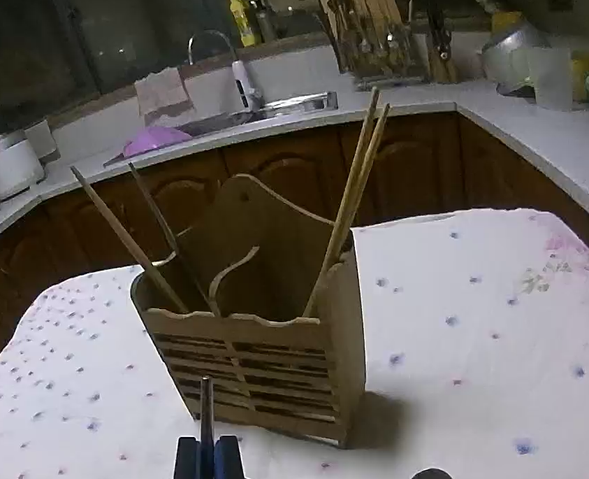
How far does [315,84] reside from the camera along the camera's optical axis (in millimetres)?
1672

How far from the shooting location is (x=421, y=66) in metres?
1.514

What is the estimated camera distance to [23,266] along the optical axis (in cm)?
125.6

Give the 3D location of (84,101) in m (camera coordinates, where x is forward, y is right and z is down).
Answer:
(1.857, -0.962, -0.725)

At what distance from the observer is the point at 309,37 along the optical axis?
63.16 inches

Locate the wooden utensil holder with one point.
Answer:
[261, 361]

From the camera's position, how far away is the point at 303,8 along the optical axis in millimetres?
1681

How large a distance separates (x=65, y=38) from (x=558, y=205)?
7.090 ft

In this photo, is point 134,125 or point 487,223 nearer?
point 487,223

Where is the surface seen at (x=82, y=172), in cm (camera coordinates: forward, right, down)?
(149.5, -78.2, -28.7)

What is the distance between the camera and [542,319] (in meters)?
0.366

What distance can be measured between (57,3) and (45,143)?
0.762 metres

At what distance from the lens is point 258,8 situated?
160.7 centimetres

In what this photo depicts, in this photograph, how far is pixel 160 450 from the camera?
12.26 inches

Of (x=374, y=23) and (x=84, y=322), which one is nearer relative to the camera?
(x=84, y=322)

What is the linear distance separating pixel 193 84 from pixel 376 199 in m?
0.938

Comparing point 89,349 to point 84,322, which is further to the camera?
point 84,322

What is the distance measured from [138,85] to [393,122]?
1.117m
